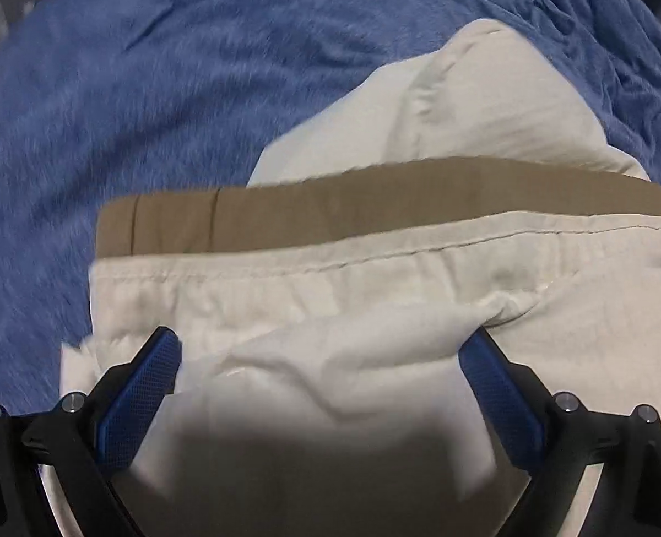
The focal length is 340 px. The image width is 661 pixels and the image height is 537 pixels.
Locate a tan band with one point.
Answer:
(379, 203)

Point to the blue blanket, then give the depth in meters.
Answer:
[103,97], 0.212 meters

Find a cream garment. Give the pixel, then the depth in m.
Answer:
[379, 296], 0.113 m

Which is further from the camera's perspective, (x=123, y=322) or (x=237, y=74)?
(x=237, y=74)

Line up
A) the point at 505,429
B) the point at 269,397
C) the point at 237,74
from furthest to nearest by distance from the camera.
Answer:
the point at 237,74 → the point at 269,397 → the point at 505,429

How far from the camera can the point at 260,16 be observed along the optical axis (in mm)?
273

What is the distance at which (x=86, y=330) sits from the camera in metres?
0.158

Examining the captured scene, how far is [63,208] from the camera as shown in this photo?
18.2cm

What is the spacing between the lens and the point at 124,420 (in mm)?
69

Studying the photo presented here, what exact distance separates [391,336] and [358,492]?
58mm

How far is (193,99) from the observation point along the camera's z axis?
0.746 feet

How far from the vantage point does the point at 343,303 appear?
113 mm

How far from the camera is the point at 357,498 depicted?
0.324 ft

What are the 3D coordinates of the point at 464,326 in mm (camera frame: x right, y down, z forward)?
(45, 20, 107)

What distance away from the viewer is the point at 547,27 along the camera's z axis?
1.284 ft

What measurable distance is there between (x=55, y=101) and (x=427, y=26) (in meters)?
0.408

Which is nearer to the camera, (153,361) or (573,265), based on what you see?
(153,361)

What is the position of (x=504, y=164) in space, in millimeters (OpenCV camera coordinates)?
(72, -41, 121)

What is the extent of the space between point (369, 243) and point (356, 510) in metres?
0.096

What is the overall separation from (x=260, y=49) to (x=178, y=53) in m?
0.077
